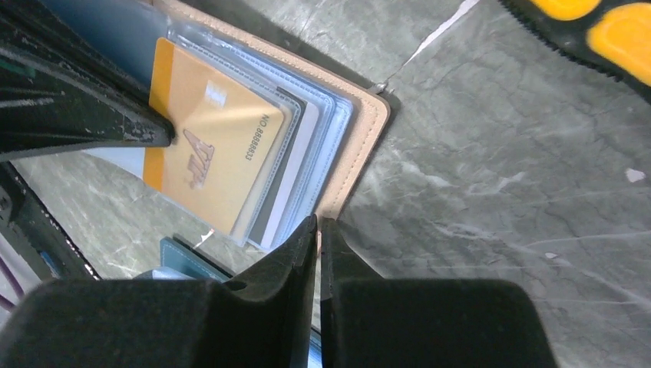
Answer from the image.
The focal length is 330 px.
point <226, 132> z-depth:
137 mm.
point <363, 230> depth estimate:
148 mm.
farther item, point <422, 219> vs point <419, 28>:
Point <422, 219>.
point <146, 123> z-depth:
136 mm.
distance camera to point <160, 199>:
212 mm.
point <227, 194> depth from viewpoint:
156 mm.
